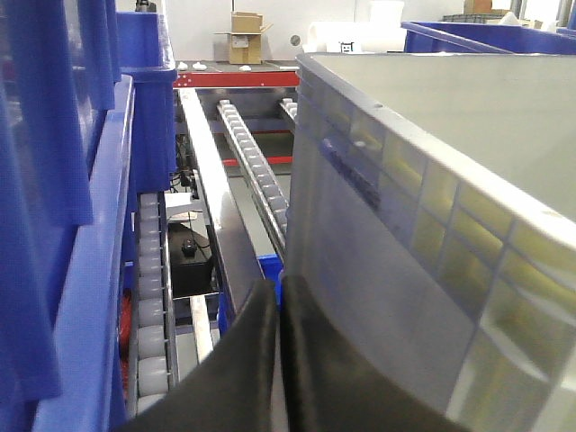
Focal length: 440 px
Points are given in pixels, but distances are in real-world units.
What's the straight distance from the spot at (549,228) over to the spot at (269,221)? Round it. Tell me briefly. They're about 49 centimetres apart.
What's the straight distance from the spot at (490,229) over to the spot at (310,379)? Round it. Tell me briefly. They're about 10 centimetres apart.
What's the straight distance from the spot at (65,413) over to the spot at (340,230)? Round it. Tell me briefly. They're about 19 centimetres apart.
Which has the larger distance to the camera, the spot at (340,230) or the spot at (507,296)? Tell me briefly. My answer is the spot at (340,230).
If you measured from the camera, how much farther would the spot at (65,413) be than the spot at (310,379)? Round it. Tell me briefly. By about 8 centimetres.
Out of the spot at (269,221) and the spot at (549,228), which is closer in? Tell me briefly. The spot at (549,228) is the nearer one.
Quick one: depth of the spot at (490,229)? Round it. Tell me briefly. Its depth is about 14 centimetres.
